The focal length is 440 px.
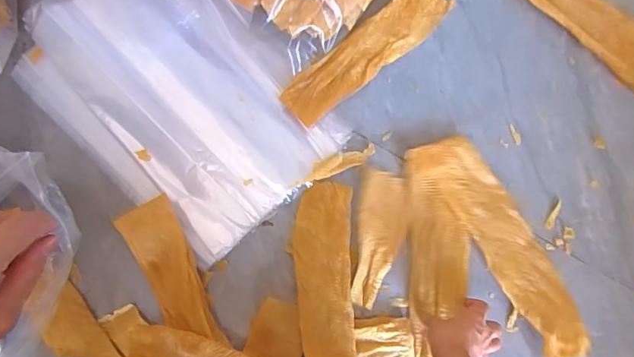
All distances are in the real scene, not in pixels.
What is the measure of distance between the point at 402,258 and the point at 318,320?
0.150 metres

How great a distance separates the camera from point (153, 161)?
0.618 metres

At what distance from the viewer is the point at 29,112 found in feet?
2.003

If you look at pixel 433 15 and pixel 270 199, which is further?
pixel 433 15

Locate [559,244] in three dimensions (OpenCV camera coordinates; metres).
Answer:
(0.338, 0.094, 0.659)

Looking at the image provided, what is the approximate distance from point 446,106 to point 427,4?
158mm

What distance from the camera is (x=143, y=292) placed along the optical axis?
0.610 meters

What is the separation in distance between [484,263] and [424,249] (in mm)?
85

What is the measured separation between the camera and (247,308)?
0.625 meters

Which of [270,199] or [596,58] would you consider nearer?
[270,199]

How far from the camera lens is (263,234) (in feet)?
2.082

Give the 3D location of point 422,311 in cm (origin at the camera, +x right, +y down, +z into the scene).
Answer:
(14.4, 18.7, 62.8)

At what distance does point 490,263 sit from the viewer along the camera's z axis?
0.642 m

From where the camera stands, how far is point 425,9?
69.4 cm

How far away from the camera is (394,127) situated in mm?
674

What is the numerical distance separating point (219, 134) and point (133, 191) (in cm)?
15.3

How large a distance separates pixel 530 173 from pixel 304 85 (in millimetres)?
351

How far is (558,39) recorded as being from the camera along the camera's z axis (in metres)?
0.706

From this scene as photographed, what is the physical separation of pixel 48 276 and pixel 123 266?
12.8cm

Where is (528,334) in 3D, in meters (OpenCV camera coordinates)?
(0.291, 0.218, 0.641)
